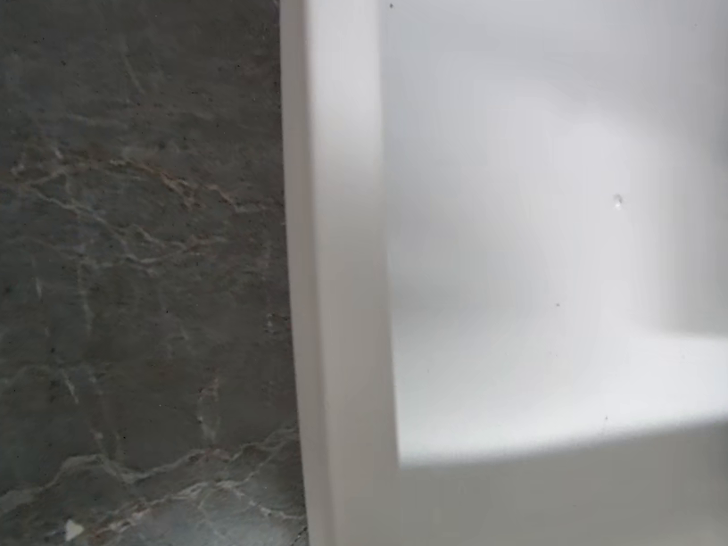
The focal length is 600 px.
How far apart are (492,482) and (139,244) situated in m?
0.093

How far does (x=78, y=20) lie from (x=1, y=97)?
0.74 inches

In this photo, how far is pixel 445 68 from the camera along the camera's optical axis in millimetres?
149

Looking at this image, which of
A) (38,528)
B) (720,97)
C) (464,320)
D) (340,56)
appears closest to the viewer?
(340,56)

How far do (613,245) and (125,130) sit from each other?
0.398 feet

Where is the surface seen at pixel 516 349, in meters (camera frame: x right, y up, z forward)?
(0.040, -0.019, 0.152)

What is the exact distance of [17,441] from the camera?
12.0cm

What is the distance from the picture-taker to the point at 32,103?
126 mm

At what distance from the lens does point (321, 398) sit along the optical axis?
6.6 centimetres

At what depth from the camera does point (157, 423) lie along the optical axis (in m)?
0.128

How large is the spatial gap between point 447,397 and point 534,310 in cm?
3.3

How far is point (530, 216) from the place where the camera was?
0.511ft

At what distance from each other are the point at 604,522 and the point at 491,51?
0.126 m

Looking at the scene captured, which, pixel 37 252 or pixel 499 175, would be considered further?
pixel 499 175

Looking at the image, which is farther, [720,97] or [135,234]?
[720,97]

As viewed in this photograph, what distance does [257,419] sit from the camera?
0.133 m

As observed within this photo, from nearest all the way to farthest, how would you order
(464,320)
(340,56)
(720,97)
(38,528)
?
(340,56)
(38,528)
(464,320)
(720,97)

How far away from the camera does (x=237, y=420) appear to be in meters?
0.132

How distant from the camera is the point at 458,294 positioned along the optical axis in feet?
0.483

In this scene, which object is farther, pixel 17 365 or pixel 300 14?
pixel 17 365

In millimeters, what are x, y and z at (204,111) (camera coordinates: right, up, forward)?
(-29, 30, 136)

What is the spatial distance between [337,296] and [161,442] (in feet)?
0.250

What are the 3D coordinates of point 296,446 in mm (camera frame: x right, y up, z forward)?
(-13, -36, 135)
